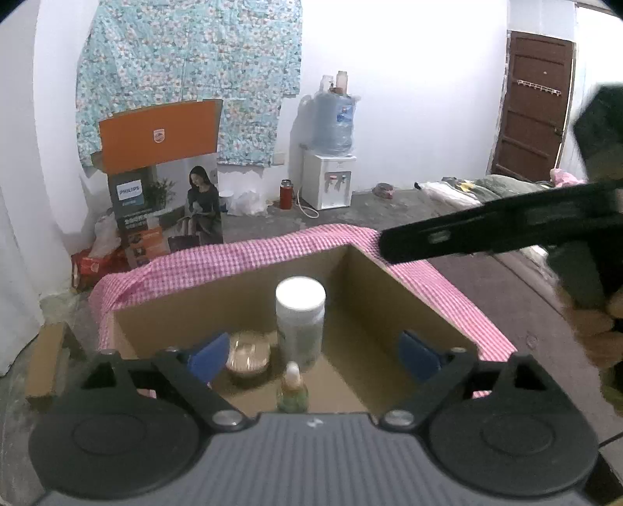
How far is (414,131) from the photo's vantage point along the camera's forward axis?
2.193m

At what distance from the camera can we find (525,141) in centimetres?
231.0

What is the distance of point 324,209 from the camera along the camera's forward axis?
2.027 meters

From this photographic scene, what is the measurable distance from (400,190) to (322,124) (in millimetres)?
1053

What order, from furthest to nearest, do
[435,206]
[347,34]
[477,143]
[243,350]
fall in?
1. [477,143]
2. [347,34]
3. [435,206]
4. [243,350]

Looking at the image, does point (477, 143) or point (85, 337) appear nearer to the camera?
point (85, 337)

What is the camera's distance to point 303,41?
149.0cm

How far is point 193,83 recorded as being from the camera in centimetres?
140.5

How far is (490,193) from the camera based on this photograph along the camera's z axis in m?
0.826

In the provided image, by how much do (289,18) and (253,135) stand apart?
87.1 centimetres

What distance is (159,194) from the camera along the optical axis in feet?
3.423

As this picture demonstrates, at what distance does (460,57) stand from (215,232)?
2609mm

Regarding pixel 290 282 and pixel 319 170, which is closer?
pixel 290 282

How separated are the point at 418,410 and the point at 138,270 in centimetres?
52.5

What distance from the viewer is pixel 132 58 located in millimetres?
1130

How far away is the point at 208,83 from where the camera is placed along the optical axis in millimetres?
1446

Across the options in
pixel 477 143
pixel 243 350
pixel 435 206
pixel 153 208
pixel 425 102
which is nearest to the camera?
pixel 243 350

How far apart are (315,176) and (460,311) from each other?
63.72 inches

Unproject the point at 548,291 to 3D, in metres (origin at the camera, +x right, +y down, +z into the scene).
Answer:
(0.555, 0.058, 0.519)

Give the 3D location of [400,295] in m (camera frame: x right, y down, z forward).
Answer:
(0.105, 0.034, 0.340)

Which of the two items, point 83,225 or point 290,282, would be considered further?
point 83,225

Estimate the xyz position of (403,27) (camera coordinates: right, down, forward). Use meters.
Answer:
(0.710, -1.877, 1.617)

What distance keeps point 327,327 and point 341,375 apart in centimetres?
8.9
